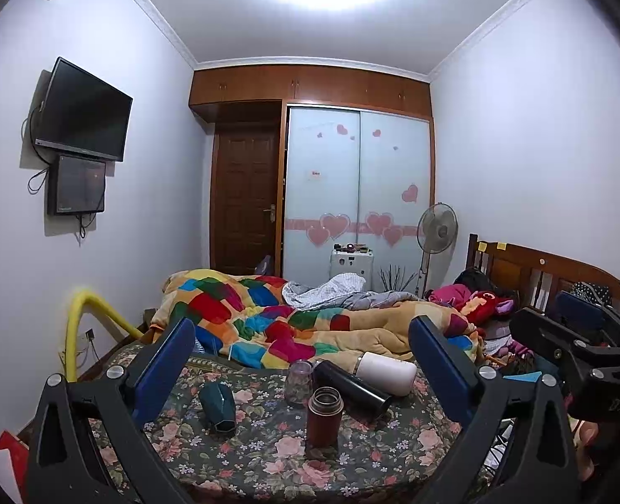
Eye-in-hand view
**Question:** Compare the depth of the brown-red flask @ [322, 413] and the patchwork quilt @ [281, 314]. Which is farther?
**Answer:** patchwork quilt

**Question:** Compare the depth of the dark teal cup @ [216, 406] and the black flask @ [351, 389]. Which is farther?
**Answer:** black flask

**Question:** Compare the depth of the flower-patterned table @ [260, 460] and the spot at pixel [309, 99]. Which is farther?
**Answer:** spot at pixel [309, 99]

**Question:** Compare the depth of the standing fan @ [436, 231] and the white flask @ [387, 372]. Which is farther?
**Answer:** standing fan

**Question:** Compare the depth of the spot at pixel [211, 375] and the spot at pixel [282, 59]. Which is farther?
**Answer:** spot at pixel [282, 59]

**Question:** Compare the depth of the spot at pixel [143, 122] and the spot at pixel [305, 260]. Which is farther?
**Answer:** spot at pixel [305, 260]

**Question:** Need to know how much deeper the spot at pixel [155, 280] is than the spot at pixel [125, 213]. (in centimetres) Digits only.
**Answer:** 47

